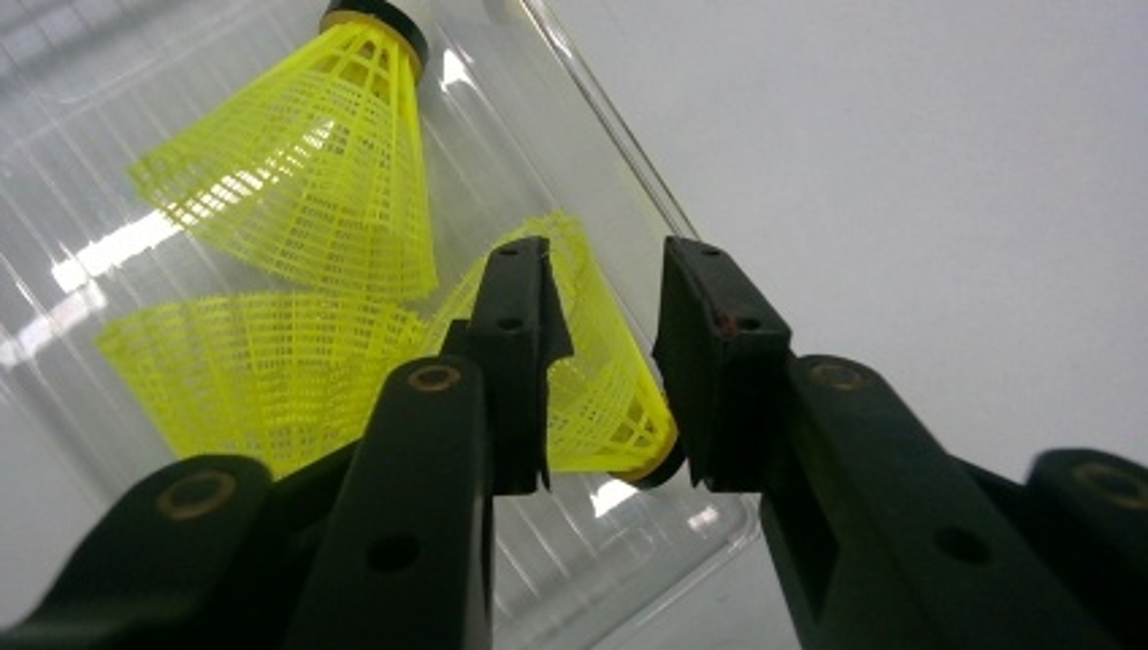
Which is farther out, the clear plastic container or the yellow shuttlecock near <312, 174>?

The clear plastic container.

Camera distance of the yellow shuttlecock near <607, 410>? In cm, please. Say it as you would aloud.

Fourteen centimetres.

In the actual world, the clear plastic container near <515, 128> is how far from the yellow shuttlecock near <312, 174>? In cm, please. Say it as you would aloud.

Six centimetres.

